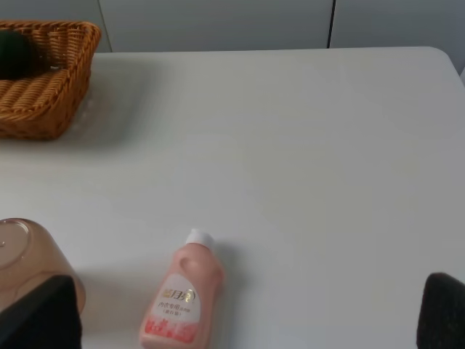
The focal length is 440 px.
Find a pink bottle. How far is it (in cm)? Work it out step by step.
Position in the image: (176, 323)
Endpoints: (160, 286), (215, 299)
Size in the image = √((215 − 160)² + (299 − 286)²) = 57 px
Physical size ≈ 4.6 cm
Distance = focal length × physical size ÷ size in the image = 440 × 4.6 ÷ 57 = 35.5 cm
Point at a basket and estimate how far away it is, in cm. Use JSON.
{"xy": [46, 103], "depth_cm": 47.9}
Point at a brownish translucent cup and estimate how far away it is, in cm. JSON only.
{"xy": [31, 257], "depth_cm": 31.0}
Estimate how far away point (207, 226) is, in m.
0.443
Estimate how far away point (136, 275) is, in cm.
40.8
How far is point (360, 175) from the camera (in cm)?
48.6
